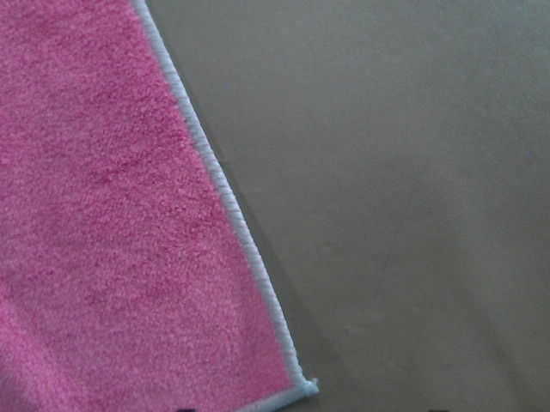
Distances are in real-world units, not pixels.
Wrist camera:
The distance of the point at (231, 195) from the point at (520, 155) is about 124 mm.
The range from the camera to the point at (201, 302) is 173 mm.
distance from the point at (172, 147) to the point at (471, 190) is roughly 131 mm
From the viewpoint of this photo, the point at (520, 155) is 167 mm away.
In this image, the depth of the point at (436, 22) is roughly 173 mm.
